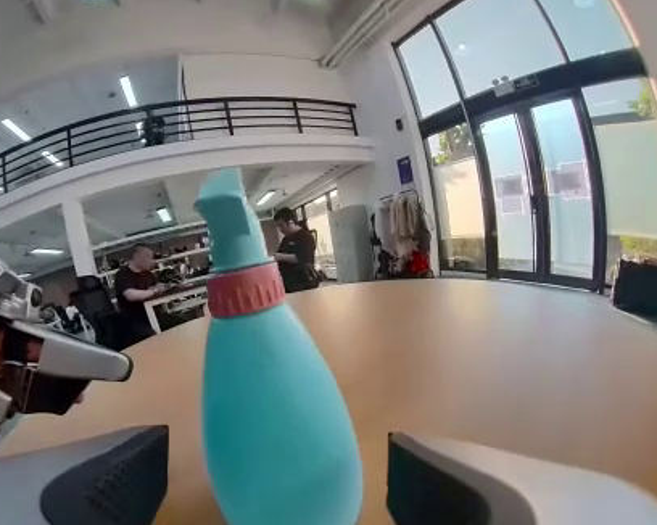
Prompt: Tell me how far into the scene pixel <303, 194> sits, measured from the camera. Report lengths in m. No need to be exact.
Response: 6.4 metres

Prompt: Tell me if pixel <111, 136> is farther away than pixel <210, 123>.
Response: no

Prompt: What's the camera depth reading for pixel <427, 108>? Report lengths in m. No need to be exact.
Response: 3.8 metres

